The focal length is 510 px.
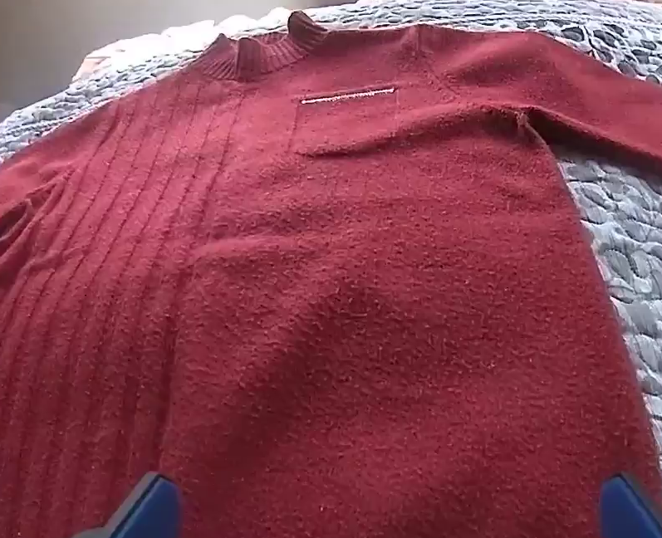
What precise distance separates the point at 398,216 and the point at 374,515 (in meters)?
0.187

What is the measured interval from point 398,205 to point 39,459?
0.271 meters

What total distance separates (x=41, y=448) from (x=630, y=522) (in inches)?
11.32

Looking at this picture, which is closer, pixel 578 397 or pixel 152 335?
pixel 578 397

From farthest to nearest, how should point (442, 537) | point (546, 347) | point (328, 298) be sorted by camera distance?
point (328, 298), point (546, 347), point (442, 537)

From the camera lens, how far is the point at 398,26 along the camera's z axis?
1.692 feet

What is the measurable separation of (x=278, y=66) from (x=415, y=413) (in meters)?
0.402

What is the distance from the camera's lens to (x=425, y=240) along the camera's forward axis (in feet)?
0.996

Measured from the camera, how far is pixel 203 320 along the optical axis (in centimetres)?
28.6

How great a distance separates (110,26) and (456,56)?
1.983 meters

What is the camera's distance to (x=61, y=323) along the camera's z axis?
0.303 m

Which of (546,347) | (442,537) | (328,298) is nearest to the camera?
(442,537)

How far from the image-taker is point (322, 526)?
0.205m

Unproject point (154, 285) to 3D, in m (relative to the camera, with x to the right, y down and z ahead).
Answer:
(-0.113, 0.008, 0.314)

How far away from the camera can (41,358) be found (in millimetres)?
288

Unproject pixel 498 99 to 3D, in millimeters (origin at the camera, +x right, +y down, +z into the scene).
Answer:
(134, -144, 391)

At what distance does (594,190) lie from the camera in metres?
0.322

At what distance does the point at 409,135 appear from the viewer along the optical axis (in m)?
0.382

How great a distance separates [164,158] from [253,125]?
0.087 metres

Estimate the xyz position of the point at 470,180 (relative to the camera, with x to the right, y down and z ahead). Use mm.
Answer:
(95, -63, 340)

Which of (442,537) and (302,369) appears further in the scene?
(302,369)

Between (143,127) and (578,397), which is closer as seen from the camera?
(578,397)

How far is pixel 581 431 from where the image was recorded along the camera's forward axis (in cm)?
20.3
